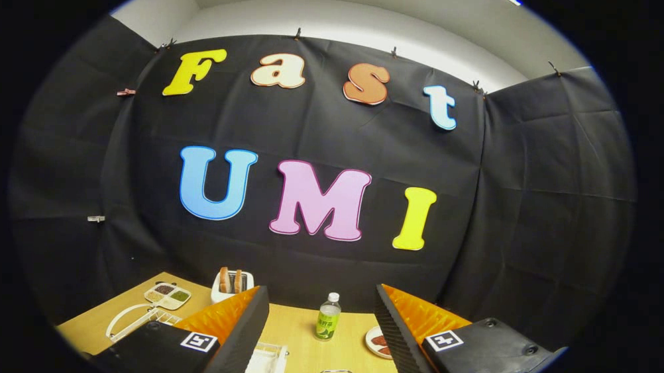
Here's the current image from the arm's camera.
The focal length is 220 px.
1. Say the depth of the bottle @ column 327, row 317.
48.1 centimeters.
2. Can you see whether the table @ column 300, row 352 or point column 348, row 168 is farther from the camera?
Point column 348, row 168.
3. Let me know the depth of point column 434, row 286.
87.6 centimeters.
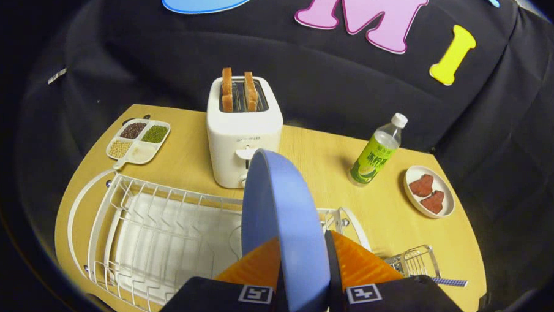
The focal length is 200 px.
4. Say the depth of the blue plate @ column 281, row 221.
9.9 centimeters.
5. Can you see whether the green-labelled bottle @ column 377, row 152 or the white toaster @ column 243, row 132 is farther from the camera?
The green-labelled bottle.
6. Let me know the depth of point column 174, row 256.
24.7 centimeters.
